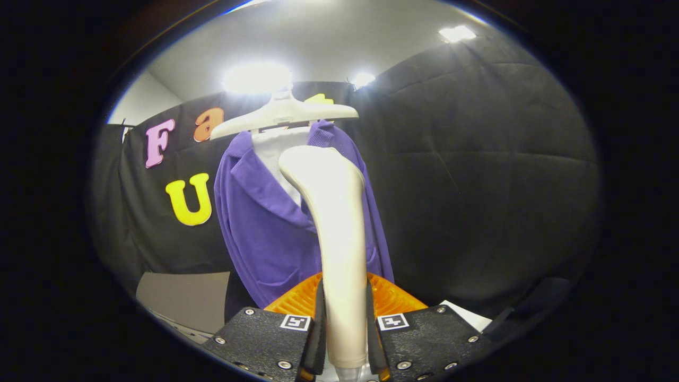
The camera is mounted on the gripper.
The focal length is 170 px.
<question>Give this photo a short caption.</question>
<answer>Gripper facing a hanging purple jacket</answer>
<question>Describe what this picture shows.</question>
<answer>A gripper holds a smooth cream-coloured object upright in front of a purple jacket on a white hanger, with colourful letters on a black fabric backdrop behind it.</answer>
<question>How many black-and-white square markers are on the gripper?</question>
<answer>There are two square markers on the gripper.</answer>
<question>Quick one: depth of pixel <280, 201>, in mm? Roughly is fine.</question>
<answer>336</answer>
